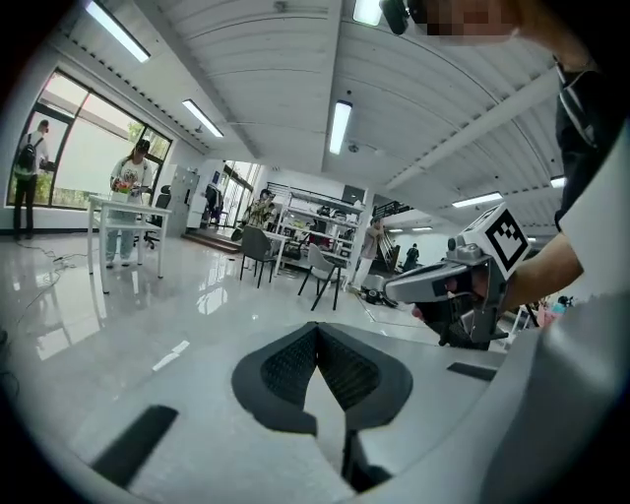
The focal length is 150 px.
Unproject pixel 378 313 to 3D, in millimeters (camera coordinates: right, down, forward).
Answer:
(990, 991, 2129)

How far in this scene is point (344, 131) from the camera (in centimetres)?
182.1

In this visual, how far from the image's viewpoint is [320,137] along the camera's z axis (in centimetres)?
254.9

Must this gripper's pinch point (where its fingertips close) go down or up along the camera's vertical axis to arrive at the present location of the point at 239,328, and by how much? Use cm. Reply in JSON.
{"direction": "down", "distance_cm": 59.4}

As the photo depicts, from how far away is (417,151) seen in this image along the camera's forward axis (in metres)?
2.076

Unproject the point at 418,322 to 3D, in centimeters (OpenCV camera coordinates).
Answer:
(169.4, 118.1, 201.1)

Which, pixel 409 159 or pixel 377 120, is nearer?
pixel 377 120

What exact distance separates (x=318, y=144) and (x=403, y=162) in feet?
5.992

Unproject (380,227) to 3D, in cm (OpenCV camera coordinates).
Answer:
(131.8, -45.5, 285.2)

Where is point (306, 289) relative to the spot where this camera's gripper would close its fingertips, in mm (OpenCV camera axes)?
(-154, 621, 2370)

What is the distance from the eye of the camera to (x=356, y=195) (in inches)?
184.58

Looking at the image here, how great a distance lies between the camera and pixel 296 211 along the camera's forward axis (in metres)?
3.414

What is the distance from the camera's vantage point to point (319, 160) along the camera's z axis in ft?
11.571

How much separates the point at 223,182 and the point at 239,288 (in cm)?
461.6

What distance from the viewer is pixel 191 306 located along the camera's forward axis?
42.52 inches

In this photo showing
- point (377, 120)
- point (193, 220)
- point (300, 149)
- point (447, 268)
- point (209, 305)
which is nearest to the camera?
point (447, 268)

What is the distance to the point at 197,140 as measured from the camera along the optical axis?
303.9 cm

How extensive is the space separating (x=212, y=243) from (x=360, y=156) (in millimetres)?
4140

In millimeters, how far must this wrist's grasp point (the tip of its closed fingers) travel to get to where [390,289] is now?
108

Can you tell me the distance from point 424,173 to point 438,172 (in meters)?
0.311

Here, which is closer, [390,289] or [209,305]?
[390,289]

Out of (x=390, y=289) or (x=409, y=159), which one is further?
(x=409, y=159)

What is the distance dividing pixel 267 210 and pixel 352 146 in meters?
1.911

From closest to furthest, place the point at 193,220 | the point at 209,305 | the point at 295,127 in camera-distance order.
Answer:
the point at 209,305, the point at 295,127, the point at 193,220

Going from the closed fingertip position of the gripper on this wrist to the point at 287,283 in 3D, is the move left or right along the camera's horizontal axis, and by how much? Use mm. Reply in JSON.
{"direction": "left", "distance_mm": 477}

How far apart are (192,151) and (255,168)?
7.109 feet

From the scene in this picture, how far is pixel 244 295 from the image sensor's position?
5.426 ft
